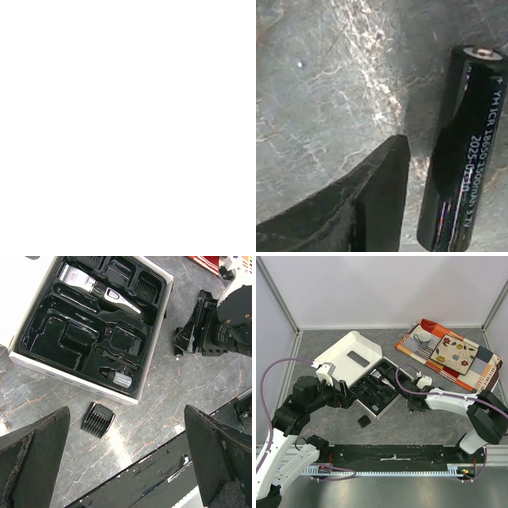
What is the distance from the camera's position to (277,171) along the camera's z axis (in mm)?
178

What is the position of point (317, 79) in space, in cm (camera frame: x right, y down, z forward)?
(-2.0, -1.5, 16.0)

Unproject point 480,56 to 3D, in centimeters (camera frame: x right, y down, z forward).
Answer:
(2.8, -1.9, 13.1)

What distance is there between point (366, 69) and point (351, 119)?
0.060ft

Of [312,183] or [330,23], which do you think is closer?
[330,23]

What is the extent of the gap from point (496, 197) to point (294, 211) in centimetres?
8.7

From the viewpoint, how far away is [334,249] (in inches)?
3.11

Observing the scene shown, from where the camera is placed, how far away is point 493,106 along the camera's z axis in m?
0.135

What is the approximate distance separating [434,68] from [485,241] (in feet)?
0.216

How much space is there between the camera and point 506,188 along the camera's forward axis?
0.160 metres

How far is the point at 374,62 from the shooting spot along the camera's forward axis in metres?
0.153

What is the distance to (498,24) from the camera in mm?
139

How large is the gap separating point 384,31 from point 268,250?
0.090 meters

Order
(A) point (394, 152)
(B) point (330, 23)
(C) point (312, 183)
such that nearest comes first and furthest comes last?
(A) point (394, 152) < (B) point (330, 23) < (C) point (312, 183)

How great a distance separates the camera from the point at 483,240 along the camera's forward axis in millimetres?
170

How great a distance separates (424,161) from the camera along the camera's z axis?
6.42 inches

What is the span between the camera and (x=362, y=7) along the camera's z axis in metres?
0.147

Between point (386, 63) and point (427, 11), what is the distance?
2.1 cm

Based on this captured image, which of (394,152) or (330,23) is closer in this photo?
(394,152)

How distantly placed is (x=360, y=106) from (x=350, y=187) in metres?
0.057

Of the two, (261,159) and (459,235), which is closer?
(459,235)

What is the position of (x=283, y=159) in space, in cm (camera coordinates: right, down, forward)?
(-3.3, 1.1, 17.5)

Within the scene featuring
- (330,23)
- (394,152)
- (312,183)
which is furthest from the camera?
(312,183)
